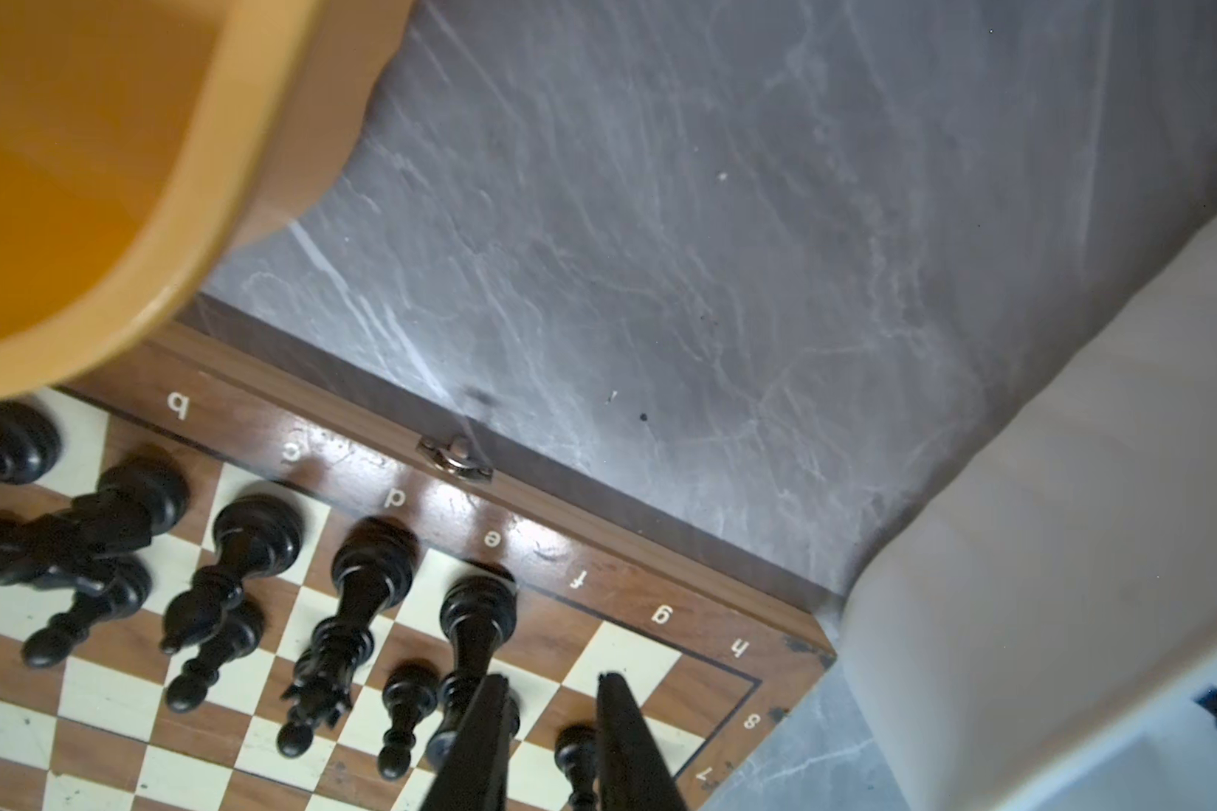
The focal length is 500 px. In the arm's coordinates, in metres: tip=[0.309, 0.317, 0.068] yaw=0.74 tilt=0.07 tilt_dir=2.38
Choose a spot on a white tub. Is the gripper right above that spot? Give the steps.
White tub: pixel (1087, 524)
Going straight down, the gripper lands at: (547, 565)
Offset right in the picture ≈ 0.108 m
Offset up in the picture ≈ 0.026 m
Picture right, in the arm's axes = (cos(yaw), sin(yaw)) = (cos(0.74), sin(0.74)) = (0.738, 0.674)
Picture up, in the arm's axes = (-sin(yaw), cos(yaw)) = (-0.674, 0.738)
Move = offset right × picture right + offset up × picture up = 0.108 × (0.738, 0.674) + 0.026 × (-0.674, 0.738) = (0.062, 0.092) m
Goal = tip + move = (0.309, 0.317) + (0.062, 0.092) = (0.371, 0.409) m
Distance to move = √(0.062² + 0.092²) = 0.111 m
Lined up (within 0.02 m)? 0.111 ≥ 0.02, so no
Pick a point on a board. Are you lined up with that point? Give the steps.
Board: pixel (351, 461)
Going straight down, the gripper lands at: (547, 565)
Offset right in the picture ≈ -0.045 m
Offset up in the picture ≈ 0.029 m
Picture right, in the arm's axes = (cos(yaw), sin(yaw)) = (cos(0.74), sin(0.74)) = (0.738, 0.674)
Picture up, in the arm's axes = (-sin(yaw), cos(yaw)) = (-0.674, 0.738)
Move = offset right × picture right + offset up × picture up = -0.045 × (0.738, 0.674) + 0.029 × (-0.674, 0.738) = (-0.053, -0.009) m
Goal = tip + move = (0.309, 0.317) + (-0.053, -0.009) = (0.256, 0.308) m
Distance to move = √((-0.053)² + (-0.009)²) = 0.054 m
Lined up (within 0.02 m)? 0.054 ≥ 0.02, so no
